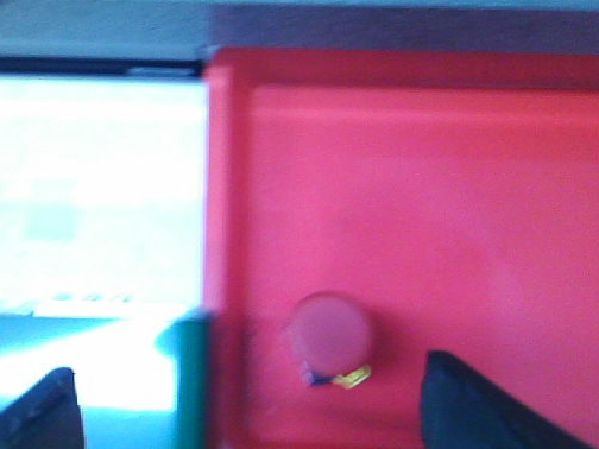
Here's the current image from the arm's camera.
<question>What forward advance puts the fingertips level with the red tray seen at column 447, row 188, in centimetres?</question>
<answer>That'd be 24cm.</answer>
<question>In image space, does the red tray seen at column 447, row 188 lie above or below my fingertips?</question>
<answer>The red tray seen at column 447, row 188 appears above the fingertips in the frame.</answer>
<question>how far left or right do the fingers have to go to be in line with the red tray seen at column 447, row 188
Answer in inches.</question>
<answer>I'd say 5in to the right.</answer>
